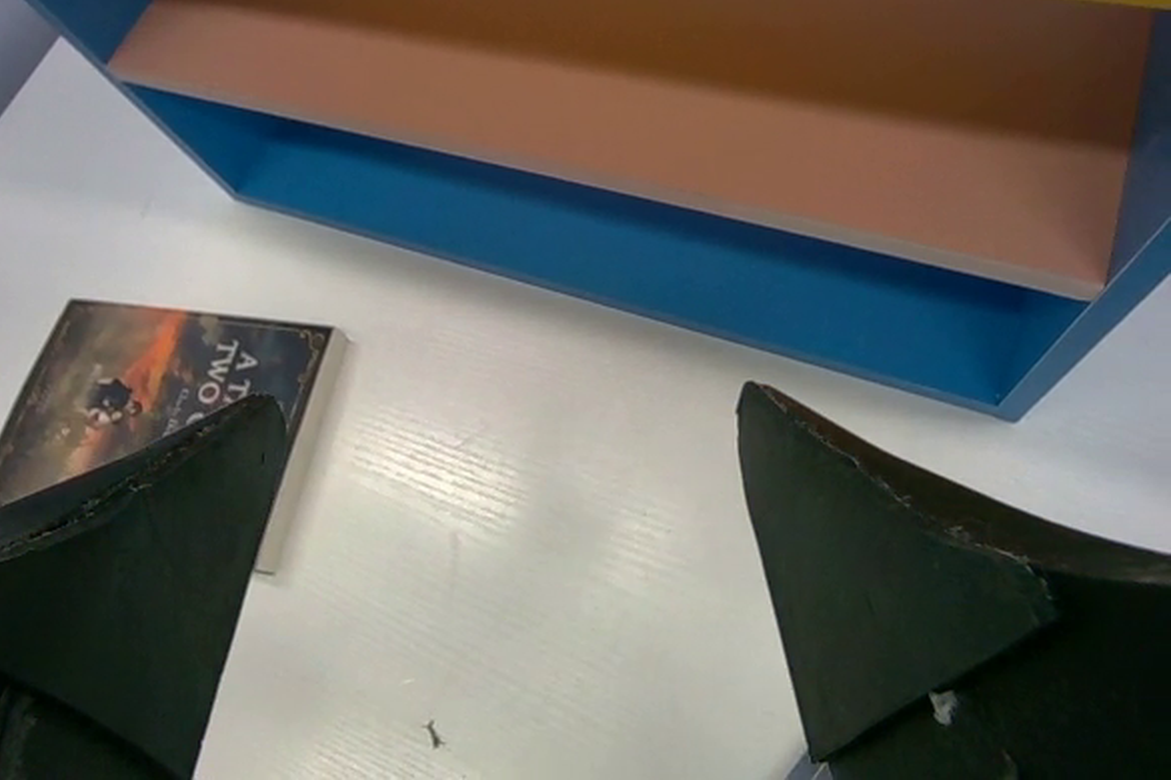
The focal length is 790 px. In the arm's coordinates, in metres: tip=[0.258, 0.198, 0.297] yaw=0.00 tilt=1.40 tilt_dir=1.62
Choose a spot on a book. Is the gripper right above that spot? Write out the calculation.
Book: pixel (123, 375)
Going straight down, the gripper lands at: (665, 617)
Offset right in the image ≈ -0.324 m
Offset up in the image ≈ 0.151 m
Image right, in the arm's axes = (cos(yaw), sin(yaw)) = (cos(0.00), sin(0.00)) = (1.000, 0.000)
Image up, in the arm's axes = (-sin(yaw), cos(yaw)) = (0.000, 1.000)
Move = offset right × image right + offset up × image up = -0.324 × (1.000, 0.000) + 0.151 × (0.000, 1.000) = (-0.324, 0.151) m
New position = tip + move = (0.258, 0.198) + (-0.324, 0.151) = (-0.066, 0.349) m
Length of the move = √((-0.324)² + 0.151²) = 0.357 m
Lined up (within 0.02 m)? 0.357 ≥ 0.02, so no
